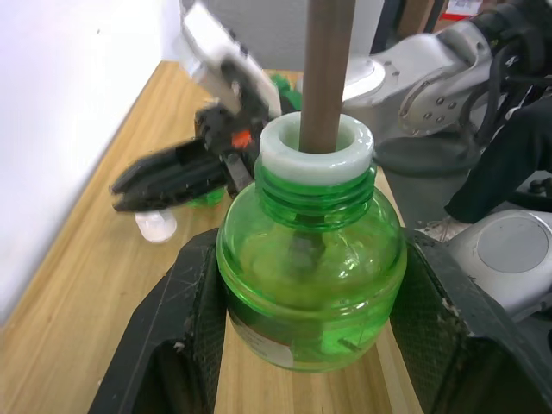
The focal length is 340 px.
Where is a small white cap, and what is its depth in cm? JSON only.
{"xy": [156, 224], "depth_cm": 24.4}
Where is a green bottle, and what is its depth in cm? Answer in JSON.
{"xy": [311, 247], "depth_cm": 6.6}
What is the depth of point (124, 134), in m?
0.37
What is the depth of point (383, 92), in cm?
22.8
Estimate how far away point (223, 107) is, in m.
0.20
